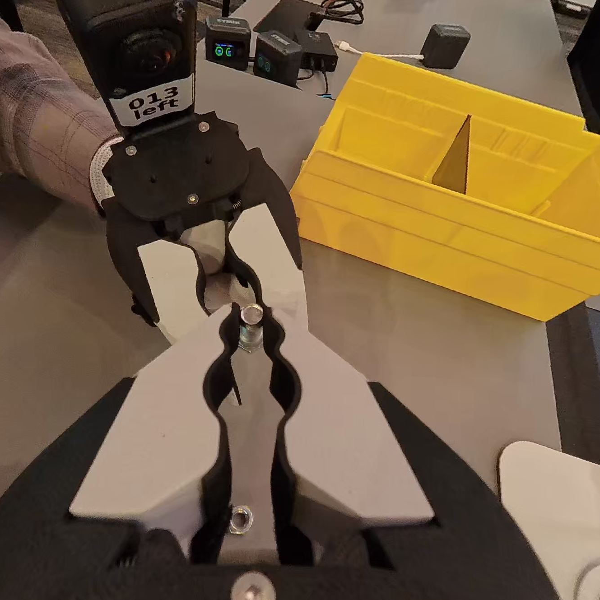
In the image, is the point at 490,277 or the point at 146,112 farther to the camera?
the point at 490,277

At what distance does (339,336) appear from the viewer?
33.2cm

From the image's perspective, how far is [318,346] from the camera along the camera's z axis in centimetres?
11.0

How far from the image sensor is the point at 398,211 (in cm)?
34.5

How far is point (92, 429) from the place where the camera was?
0.071 meters

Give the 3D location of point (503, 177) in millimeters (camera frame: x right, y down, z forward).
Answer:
(239, -141, 503)

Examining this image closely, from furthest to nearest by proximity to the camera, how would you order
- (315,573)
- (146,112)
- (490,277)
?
(490,277) > (146,112) > (315,573)

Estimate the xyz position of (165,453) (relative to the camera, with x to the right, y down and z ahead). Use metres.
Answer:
(-0.028, 0.032, 0.068)

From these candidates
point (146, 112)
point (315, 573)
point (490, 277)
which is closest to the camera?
point (315, 573)

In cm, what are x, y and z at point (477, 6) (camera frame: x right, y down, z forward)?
(47.6, -80.0, 121.3)

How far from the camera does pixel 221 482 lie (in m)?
0.068

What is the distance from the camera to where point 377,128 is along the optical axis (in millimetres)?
498

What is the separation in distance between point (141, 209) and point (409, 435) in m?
0.163

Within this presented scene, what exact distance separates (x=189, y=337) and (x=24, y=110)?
0.923 feet

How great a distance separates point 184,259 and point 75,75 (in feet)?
7.626

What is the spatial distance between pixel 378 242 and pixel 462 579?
1.119 ft

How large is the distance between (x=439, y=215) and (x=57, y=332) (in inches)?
13.01

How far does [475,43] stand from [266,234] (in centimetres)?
109.0

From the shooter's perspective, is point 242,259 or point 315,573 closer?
point 315,573

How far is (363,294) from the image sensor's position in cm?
37.1

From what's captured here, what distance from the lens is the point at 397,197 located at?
1.097 ft

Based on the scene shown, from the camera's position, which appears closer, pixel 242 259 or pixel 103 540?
pixel 103 540

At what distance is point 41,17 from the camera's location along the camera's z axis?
2189 millimetres
